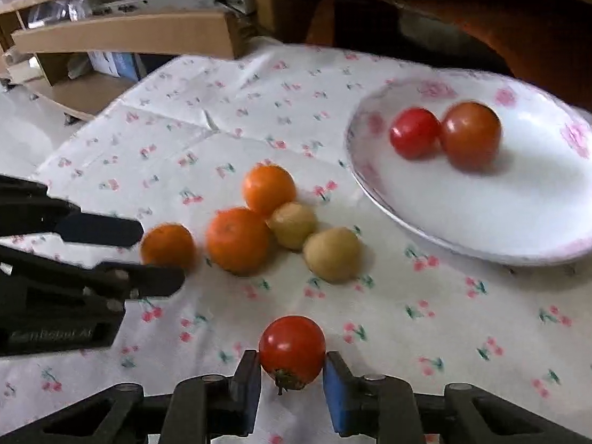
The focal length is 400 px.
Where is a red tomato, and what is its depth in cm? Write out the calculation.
Location: (292, 349)
Opposite edges: (273, 322), (314, 380)
Apparent span = sqrt((314 - 273)^2 + (380 - 322)^2) = 71 px
True span: about 2.6 cm
Depth = focal length * true span / apparent span = 400 * 2.6 / 71 = 14.6 cm
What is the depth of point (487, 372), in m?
0.167
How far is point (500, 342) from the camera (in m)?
0.174
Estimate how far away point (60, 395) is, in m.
0.188
